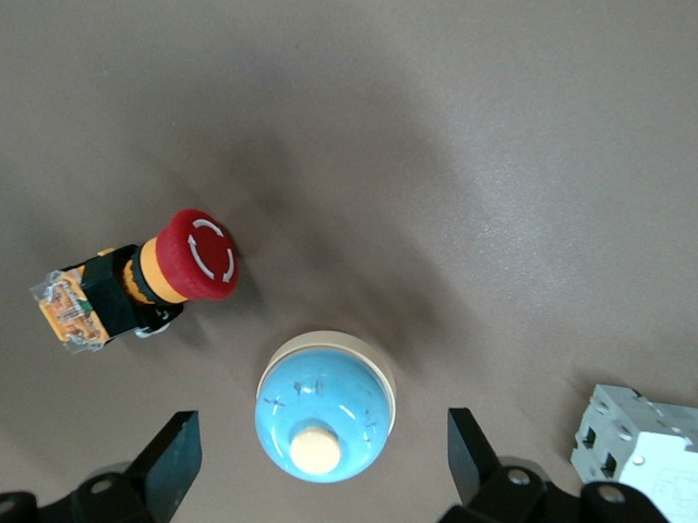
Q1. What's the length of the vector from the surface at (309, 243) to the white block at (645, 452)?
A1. Roughly 15.3 centimetres.

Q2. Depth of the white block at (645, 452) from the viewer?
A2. Roughly 15.7 centimetres.

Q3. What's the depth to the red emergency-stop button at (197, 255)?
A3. Roughly 15.9 centimetres.

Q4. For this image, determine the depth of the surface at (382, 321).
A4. Roughly 18.9 centimetres.

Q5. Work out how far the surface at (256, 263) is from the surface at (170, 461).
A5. Roughly 8.7 centimetres.

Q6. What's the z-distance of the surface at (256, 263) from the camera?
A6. Roughly 18.8 centimetres.

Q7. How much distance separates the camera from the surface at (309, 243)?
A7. Roughly 18.3 centimetres.

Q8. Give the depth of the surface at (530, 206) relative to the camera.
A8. Roughly 17.0 centimetres.

